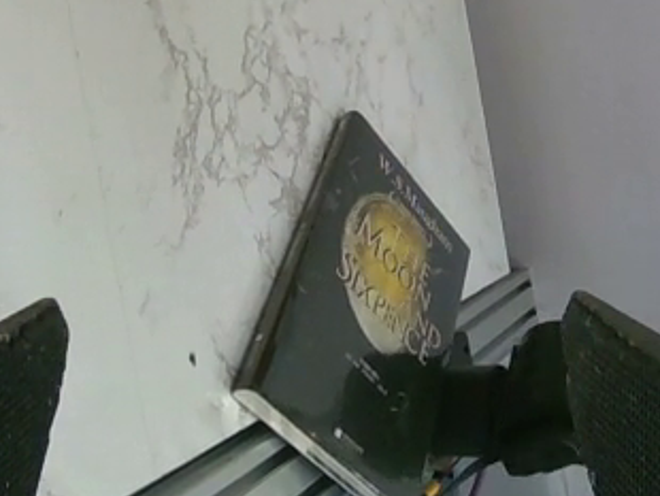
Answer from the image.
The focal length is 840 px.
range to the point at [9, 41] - 33.4 centimeters
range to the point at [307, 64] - 53.2 centimeters
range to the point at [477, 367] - 56.9 centimeters
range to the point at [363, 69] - 59.7 centimeters
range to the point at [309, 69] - 53.4 centimeters
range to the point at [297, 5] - 52.9 centimeters
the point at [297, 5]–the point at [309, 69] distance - 4.2 centimeters
